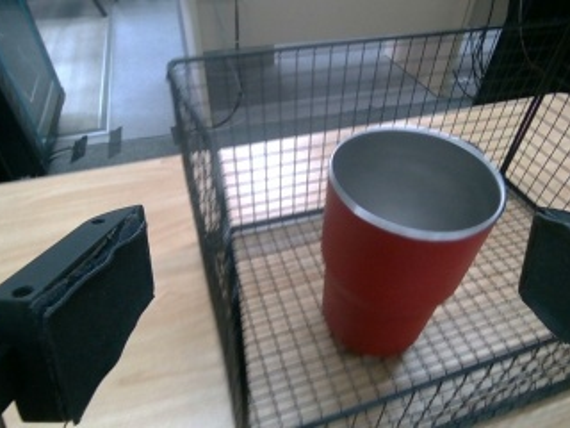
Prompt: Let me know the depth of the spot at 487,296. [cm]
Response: About 30.3 cm

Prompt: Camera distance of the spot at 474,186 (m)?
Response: About 0.207 m

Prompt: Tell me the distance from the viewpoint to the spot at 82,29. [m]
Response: About 2.489 m

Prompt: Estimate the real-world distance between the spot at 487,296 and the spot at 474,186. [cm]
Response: About 13.9 cm

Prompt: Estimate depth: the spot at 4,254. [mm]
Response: About 336 mm

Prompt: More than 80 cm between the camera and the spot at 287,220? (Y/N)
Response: N

